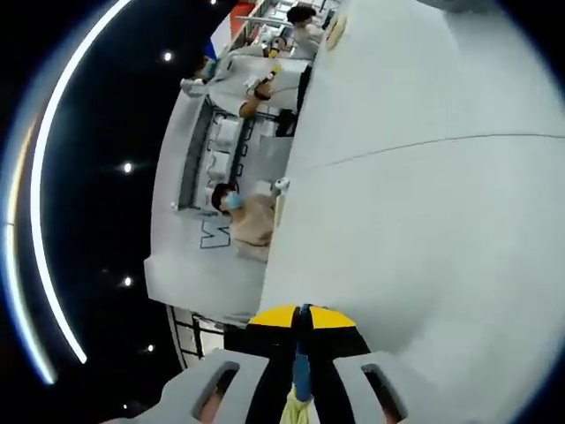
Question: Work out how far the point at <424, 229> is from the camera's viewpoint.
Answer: Around 0.121 meters.

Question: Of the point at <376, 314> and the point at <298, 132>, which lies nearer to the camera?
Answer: The point at <376, 314> is in front.

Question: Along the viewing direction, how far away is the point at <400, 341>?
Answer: I'd estimate 0.112 meters.

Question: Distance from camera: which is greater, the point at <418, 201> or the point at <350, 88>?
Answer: The point at <350, 88> is the more distant one.

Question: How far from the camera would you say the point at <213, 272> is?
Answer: It's about 2.610 meters away.

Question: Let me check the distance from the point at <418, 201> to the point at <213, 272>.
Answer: I'd say 2.935 meters.

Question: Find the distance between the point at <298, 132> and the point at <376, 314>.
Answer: About 0.878 meters, straight-line.

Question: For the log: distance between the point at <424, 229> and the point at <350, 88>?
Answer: I get 0.327 meters.

